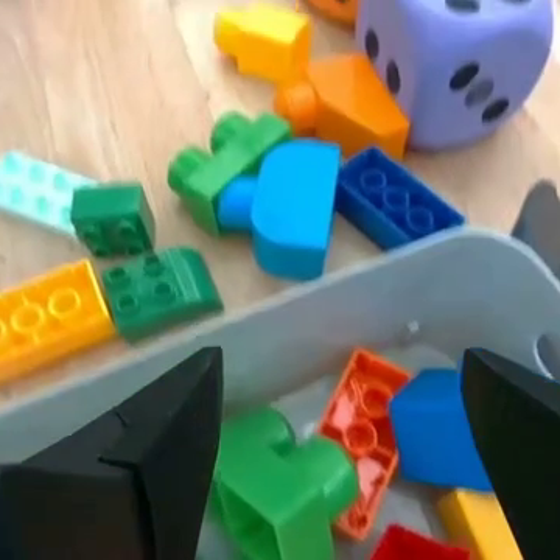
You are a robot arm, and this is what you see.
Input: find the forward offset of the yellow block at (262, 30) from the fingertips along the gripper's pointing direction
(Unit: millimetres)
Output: The yellow block at (262, 30): 236 millimetres.
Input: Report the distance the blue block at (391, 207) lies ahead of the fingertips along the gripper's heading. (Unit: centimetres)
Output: Approximately 14.7 centimetres.
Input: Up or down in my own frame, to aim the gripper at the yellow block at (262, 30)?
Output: It's up in the gripper's frame.
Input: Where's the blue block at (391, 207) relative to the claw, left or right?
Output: I'd say right.
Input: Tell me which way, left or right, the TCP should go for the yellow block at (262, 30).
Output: That's left.
